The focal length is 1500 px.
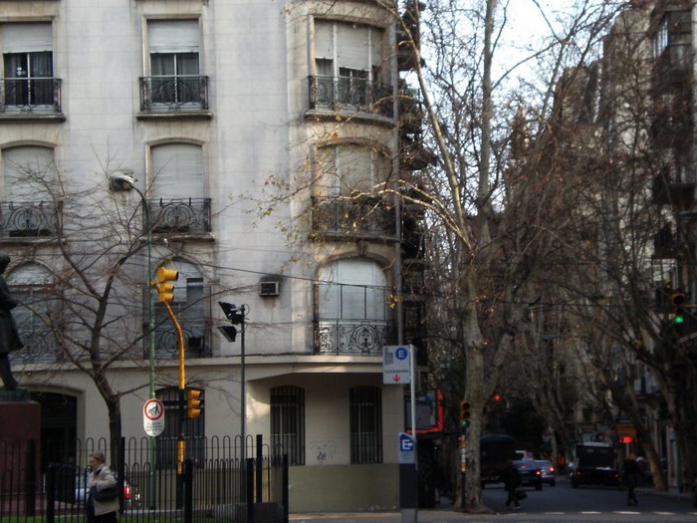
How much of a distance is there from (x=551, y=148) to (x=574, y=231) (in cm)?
638

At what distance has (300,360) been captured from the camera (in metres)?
41.1

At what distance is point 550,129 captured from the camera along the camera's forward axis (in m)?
38.7

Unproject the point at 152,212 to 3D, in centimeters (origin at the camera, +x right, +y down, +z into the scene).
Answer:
(-544, -136, 4185)

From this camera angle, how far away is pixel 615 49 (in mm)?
40583

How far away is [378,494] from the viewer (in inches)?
1667

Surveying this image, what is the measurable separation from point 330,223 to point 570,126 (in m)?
7.11

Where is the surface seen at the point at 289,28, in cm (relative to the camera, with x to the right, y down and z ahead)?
(-167, -657, 4222)

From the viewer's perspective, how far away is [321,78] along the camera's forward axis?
42100mm

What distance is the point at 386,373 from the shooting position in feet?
88.8

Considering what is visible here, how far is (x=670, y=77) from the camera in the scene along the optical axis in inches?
1802

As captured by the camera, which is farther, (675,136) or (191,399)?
(675,136)

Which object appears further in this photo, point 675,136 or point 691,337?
point 691,337

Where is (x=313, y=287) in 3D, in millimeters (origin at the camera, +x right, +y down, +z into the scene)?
(-979, 718, 41567)

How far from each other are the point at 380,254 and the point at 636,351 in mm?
14974

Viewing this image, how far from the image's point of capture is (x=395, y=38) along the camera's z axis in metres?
42.5

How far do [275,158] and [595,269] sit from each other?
16.4m

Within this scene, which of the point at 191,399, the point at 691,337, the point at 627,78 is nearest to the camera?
the point at 191,399

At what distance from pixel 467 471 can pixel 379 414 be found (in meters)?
3.28

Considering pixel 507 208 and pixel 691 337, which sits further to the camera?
pixel 691 337

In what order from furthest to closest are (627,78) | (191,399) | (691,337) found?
(691,337), (627,78), (191,399)

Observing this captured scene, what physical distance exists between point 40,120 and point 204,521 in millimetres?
19482

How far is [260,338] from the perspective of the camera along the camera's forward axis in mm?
41594
